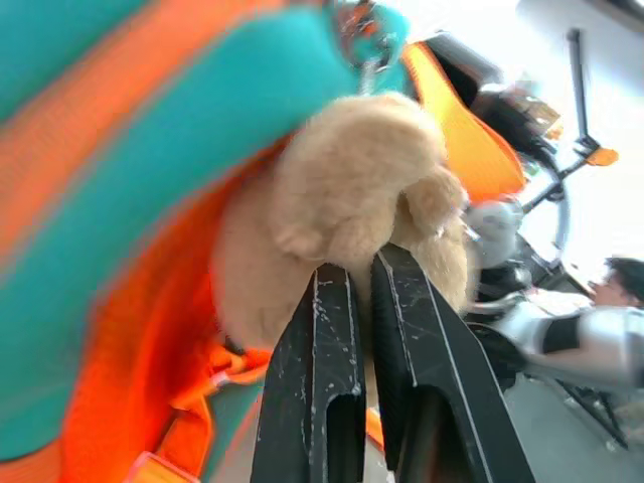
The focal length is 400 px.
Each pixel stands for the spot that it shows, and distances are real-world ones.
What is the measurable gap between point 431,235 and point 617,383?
0.289m

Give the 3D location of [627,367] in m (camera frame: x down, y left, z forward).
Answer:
(0.090, -0.221, 0.283)

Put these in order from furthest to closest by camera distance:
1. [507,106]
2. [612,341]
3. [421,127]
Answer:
[612,341] → [507,106] → [421,127]

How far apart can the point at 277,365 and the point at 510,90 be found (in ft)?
0.474

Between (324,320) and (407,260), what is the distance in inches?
0.98

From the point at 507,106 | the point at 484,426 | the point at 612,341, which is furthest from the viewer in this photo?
the point at 612,341

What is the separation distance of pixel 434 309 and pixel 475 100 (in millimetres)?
116

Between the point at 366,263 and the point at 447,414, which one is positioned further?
the point at 366,263

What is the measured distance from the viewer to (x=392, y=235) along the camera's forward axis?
96 millimetres

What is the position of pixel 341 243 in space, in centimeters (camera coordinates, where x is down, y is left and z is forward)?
(0.0, -0.4, 8.8)

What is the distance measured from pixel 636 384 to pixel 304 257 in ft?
1.020

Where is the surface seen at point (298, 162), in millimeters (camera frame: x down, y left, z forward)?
(-18, 5, 88)

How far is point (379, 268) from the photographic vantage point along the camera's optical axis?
8.2cm

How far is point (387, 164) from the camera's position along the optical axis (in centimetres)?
8.5

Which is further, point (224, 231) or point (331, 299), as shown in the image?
point (224, 231)

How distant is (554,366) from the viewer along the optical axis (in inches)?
12.49

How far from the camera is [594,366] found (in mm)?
298

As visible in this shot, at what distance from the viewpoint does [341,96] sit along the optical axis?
0.335 ft

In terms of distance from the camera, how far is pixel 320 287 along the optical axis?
0.079 metres

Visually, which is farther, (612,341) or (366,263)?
(612,341)

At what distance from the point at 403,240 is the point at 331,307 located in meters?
0.032

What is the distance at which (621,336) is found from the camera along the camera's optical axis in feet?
0.946

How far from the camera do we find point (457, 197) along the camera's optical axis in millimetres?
96
